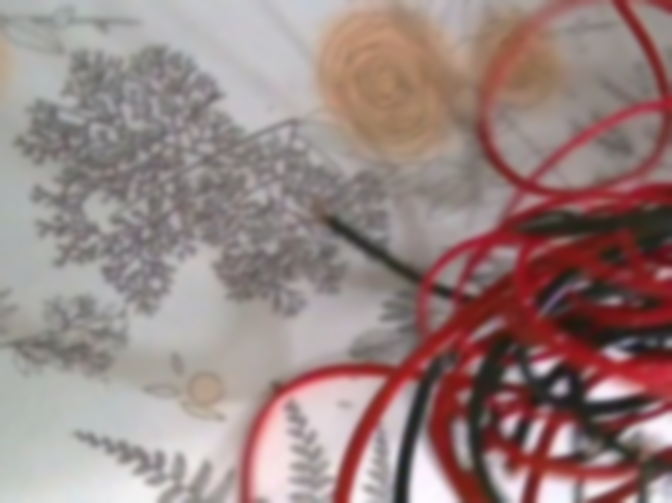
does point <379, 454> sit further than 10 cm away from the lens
yes
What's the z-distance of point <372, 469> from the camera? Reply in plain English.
Depth: 17.2 cm.
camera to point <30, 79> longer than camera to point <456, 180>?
no
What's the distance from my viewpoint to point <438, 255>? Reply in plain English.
Approximately 18.7 cm.
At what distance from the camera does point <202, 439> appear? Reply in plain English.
Somewhere near 16.0 cm.
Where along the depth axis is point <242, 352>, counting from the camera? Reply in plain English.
It's roughly 16.6 cm from the lens.
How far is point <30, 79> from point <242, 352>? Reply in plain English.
Straight line: 7.4 cm.
